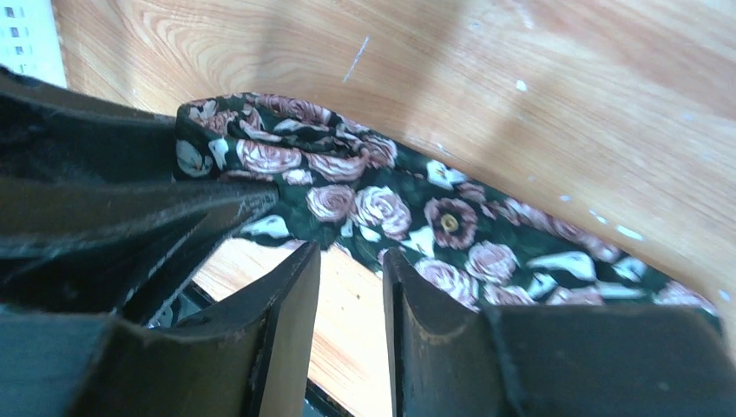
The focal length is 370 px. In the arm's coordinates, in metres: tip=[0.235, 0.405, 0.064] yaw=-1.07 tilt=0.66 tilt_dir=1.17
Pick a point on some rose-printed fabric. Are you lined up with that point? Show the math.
Rose-printed fabric: at (374, 199)
Going straight down, the gripper lands at: (381, 222)
Error right in the image: about -0.003 m
Error up in the image: about 0.012 m
Image right, in the arm's axes = (cos(yaw), sin(yaw)) = (cos(-1.07), sin(-1.07)) = (0.480, -0.877)
Image up, in the arm's axes = (-sin(yaw), cos(yaw)) = (0.877, 0.480)
Move = error right * image right + error up * image up = -0.003 * (0.480, -0.877) + 0.012 * (0.877, 0.480) = (0.009, 0.008) m
New position = tip + move = (0.235, 0.405) + (0.009, 0.008) = (0.244, 0.413) m
Length of the move = sqrt(0.009^2 + 0.008^2) = 0.012 m
Lined up (within 0.02 m)? 0.012 < 0.02, so yes
